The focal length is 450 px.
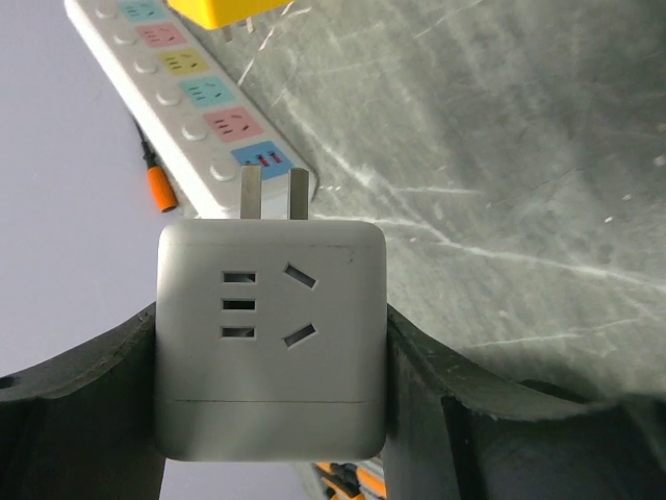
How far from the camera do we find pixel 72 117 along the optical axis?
0.594m

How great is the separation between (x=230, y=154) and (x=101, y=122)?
1.384ft

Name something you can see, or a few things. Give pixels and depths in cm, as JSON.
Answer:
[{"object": "white plug block", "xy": [270, 407], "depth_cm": 10.2}]

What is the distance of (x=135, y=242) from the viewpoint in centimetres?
61.4

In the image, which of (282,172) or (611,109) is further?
(282,172)

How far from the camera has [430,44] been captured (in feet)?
0.656

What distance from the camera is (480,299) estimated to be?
0.771 feet

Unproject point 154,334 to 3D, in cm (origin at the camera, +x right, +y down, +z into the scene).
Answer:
(-4.4, 2.1, 10.8)

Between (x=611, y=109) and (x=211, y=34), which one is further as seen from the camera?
(x=211, y=34)

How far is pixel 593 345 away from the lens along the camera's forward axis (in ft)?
0.637

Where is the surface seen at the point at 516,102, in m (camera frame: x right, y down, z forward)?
(0.071, -0.057, 0.180)

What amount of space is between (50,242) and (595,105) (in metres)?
0.612

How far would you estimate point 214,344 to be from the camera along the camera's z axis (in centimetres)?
10.2

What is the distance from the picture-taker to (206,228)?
10.4cm

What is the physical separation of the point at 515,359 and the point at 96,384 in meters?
0.206

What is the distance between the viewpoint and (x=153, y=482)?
0.366ft

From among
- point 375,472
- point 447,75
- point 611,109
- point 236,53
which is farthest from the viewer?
point 375,472

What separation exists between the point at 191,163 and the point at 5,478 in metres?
0.250
